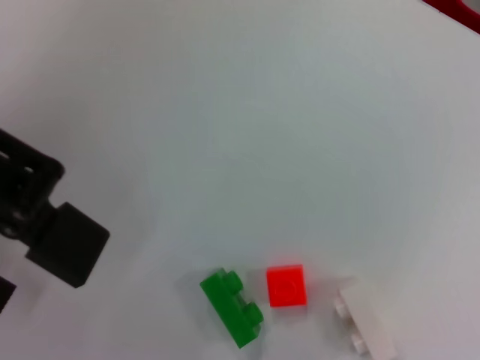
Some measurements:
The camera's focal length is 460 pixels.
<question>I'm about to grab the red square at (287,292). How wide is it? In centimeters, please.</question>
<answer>The estimated width of the red square at (287,292) is 1.5 cm.</answer>
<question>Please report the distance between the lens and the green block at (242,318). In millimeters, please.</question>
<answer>The green block at (242,318) appears at a camera distance of 190 mm.</answer>
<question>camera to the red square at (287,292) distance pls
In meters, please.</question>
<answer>The estimated depth of the red square at (287,292) from the camera is 0.193 m.</answer>
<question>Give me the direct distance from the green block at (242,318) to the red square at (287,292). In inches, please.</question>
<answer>The red square at (287,292) lies at a distance from the green block at (242,318) of about 0.9 in.</answer>
